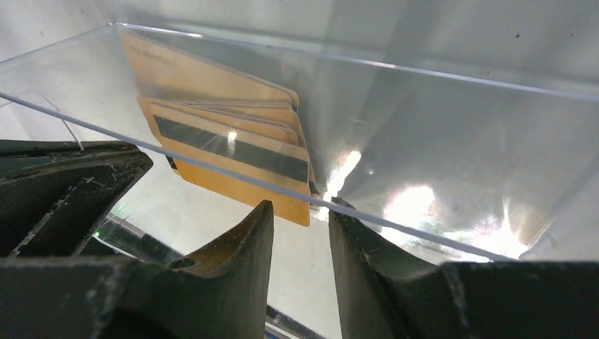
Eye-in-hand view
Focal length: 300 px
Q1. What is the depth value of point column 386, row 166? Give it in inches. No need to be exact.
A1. I'd say 5 in.

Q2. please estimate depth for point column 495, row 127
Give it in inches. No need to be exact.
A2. Roughly 4 in from the viewpoint.

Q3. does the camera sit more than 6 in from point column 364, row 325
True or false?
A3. false

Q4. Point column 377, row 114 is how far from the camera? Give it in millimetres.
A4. Point column 377, row 114 sits about 112 mm away.

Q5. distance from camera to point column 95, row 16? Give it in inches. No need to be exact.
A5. Close to 6 in.

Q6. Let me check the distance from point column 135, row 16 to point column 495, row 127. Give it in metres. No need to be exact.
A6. About 0.15 m, straight-line.

